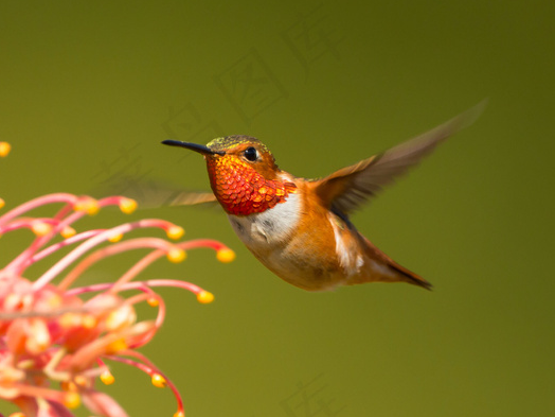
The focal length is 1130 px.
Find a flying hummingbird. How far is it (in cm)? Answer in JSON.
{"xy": [311, 208], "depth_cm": 30.9}
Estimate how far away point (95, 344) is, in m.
0.210
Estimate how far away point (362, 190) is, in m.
0.314
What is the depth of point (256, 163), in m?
0.289
